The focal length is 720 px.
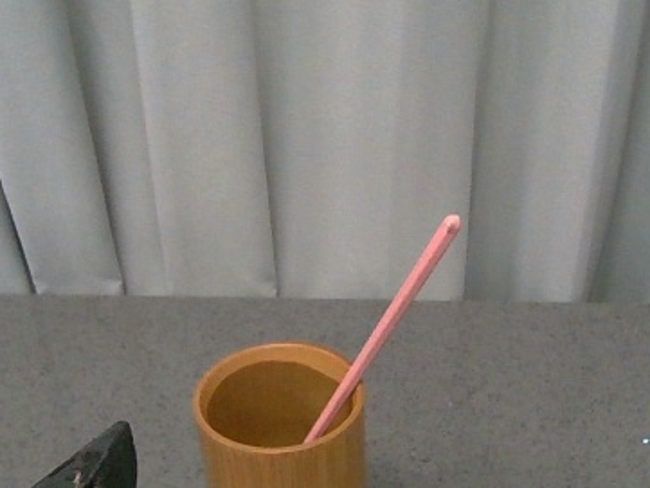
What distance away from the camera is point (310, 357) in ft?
1.20

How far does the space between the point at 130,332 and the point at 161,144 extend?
159mm

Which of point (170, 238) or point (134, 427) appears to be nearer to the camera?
point (134, 427)

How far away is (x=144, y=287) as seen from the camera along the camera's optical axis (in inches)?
26.27

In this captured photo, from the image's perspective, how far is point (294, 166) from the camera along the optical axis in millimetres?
608

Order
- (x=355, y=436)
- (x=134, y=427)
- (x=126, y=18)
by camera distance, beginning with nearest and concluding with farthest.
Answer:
(x=355, y=436), (x=134, y=427), (x=126, y=18)

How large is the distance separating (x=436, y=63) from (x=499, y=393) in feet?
0.83

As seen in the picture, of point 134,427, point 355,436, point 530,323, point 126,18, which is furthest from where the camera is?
point 530,323

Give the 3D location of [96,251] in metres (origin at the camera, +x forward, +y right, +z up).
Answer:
(0.641, -0.201, -0.007)

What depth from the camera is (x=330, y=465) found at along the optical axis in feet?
1.04

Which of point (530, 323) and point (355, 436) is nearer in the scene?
point (355, 436)

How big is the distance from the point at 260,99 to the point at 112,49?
0.392ft

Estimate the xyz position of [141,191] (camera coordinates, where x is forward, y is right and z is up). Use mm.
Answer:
(623, -156, 44)

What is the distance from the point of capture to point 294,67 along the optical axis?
1.863 feet

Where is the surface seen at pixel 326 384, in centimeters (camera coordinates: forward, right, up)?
(36.3, 0.1, -7.2)

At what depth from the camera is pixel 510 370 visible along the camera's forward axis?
551 mm

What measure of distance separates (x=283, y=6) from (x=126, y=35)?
12.3 centimetres

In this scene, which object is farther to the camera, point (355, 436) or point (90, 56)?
point (90, 56)

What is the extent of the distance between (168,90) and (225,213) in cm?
11.2

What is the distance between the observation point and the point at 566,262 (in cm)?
62.8

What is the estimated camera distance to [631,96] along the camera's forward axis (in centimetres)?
58.2

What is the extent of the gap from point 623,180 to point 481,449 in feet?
0.97

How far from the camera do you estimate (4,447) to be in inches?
19.41
